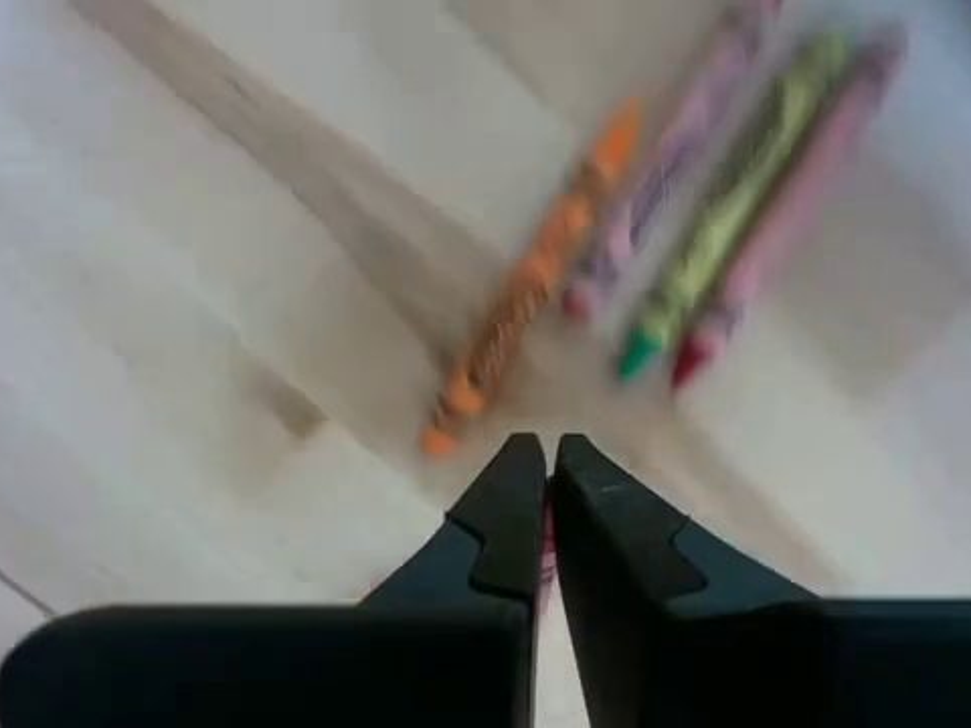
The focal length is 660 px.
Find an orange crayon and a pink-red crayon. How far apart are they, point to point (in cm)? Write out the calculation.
Orange crayon: pixel (537, 274), depth ≈ 15.1 cm
Pink-red crayon: pixel (789, 213), depth ≈ 15.2 cm
Difference in the image plane ≈ 6.0 cm
Depth difference = 15.2 - 15.1 = 0.1 cm
Distance = √(difference in the image plane² + depth difference²) = √(6.0² + 0.1²) = 6.0 cm
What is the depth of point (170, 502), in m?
0.16
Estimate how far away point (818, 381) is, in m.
0.16
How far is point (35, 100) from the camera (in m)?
0.15
